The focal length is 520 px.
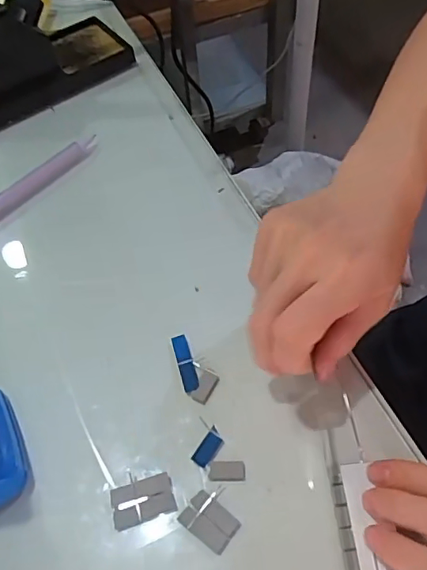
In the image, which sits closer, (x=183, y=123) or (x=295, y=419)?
(x=295, y=419)

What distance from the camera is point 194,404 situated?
0.306 meters

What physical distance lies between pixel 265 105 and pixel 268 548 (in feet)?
4.650

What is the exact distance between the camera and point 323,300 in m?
0.249

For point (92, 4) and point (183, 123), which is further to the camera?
point (92, 4)

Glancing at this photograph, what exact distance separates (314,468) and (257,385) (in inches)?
2.24

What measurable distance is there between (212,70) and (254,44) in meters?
0.123

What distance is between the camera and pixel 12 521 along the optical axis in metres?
0.278

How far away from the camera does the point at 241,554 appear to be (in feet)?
0.855

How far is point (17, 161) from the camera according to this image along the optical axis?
0.436 metres

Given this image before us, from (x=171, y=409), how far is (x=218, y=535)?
0.073 m

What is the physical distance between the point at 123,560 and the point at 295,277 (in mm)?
168

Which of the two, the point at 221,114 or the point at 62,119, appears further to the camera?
the point at 221,114

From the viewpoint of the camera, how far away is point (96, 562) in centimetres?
26.1

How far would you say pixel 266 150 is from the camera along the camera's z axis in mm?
1634

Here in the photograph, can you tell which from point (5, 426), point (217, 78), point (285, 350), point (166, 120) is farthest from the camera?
point (217, 78)

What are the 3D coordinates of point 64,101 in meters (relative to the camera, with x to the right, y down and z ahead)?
(-0.136, -0.167, 0.475)

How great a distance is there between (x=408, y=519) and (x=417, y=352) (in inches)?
8.81

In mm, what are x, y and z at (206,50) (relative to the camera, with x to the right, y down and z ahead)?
(-16, -576, 1278)

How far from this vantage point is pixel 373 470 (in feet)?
0.892

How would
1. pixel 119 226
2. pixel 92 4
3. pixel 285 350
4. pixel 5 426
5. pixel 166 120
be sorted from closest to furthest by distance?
pixel 285 350 → pixel 5 426 → pixel 119 226 → pixel 166 120 → pixel 92 4

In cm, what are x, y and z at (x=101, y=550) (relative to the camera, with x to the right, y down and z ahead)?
(-5.7, 13.6, 26.3)

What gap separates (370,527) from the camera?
25.1 centimetres
